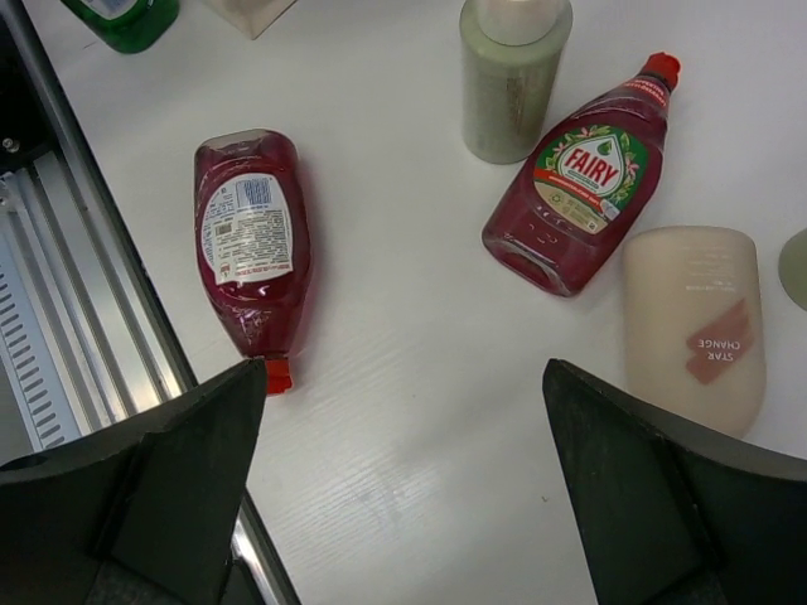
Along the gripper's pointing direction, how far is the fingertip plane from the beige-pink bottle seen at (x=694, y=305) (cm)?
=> 11.7 cm
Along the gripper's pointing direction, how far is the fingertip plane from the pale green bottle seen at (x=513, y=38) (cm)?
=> 22.4 cm
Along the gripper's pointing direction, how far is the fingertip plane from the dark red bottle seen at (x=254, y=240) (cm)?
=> 19.4 cm
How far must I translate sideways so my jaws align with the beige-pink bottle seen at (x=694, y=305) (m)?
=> Right by 0.181 m
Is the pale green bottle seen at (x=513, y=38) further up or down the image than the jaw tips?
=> Up
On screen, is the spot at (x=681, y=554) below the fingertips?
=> Yes
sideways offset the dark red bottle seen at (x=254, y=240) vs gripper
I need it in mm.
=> Left by 112 mm
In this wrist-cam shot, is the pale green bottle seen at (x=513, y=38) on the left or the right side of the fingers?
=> Right
